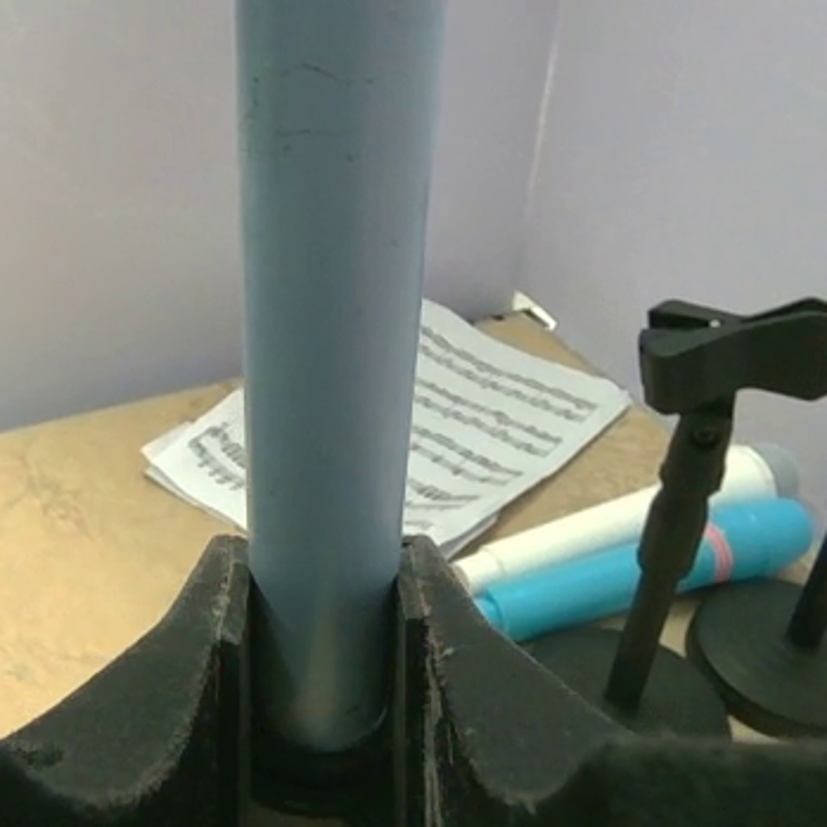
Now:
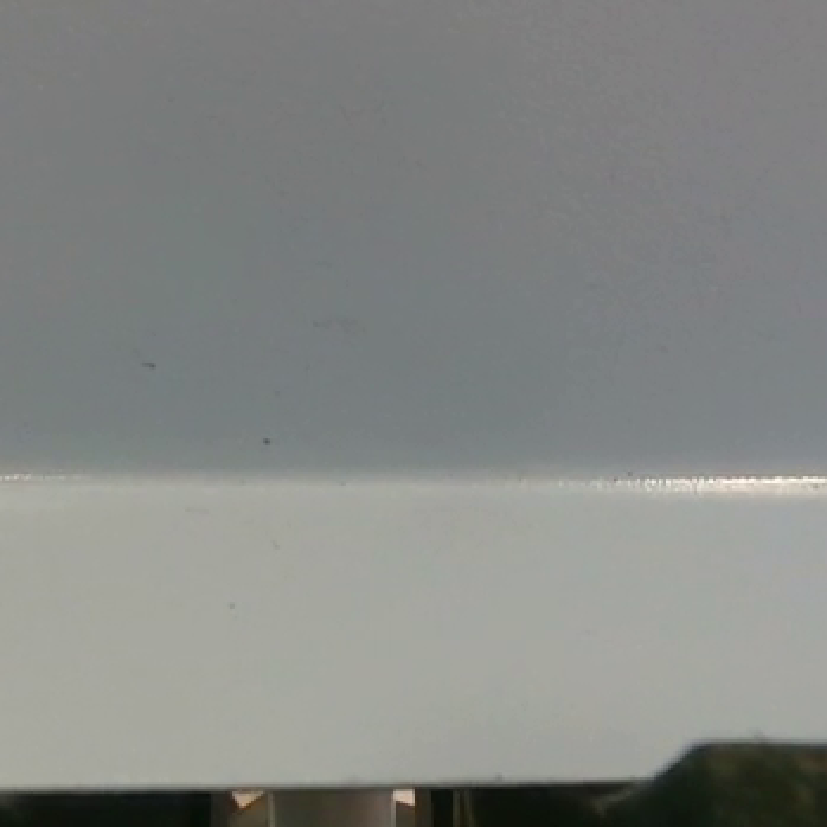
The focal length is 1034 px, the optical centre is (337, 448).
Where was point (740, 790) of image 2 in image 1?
on the gripper
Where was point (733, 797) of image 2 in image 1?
on the gripper
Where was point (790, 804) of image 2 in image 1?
on the gripper
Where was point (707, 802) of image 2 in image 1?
on the gripper
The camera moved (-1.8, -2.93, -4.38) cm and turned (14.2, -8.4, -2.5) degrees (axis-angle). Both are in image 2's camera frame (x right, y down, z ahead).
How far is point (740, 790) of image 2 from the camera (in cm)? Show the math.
In image 1: it moves with the camera, so can't triangulate
Depth ≈ 3.3 cm
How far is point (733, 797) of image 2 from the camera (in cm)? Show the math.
In image 1: it moves with the camera, so can't triangulate
Depth ≈ 3.3 cm
